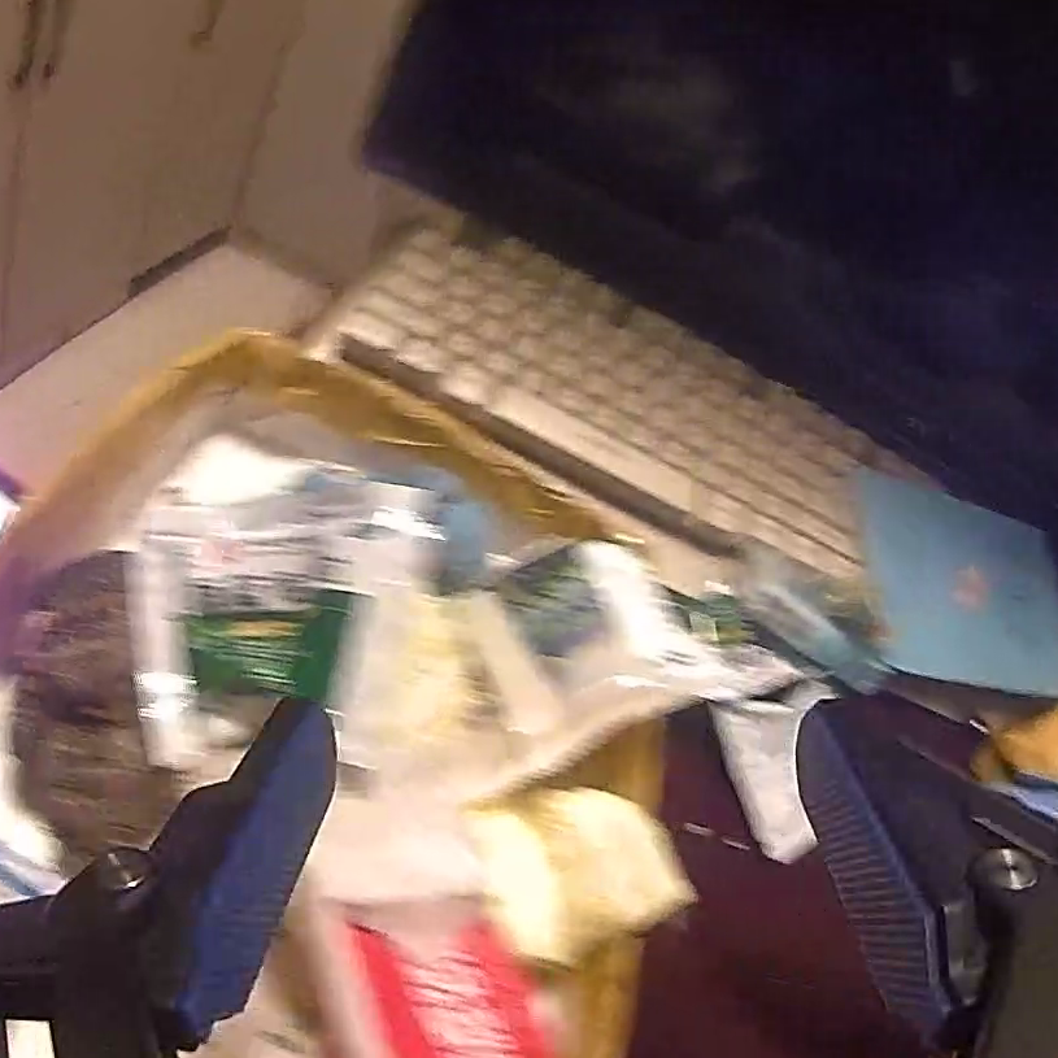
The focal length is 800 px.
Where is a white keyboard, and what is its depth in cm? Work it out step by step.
Pixel: (608, 395)
Edge pixels: (377, 269), (854, 529)
Span in pixels = sqrt((854 - 377)^2 + (529 - 269)^2) = 543 px
True span: about 27.4 cm
Depth = focal length * true span / span in pixels = 800 * 27.4 / 543 = 40.4 cm
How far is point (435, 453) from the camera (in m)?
0.298
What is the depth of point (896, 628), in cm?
36.2
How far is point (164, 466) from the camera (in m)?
0.251
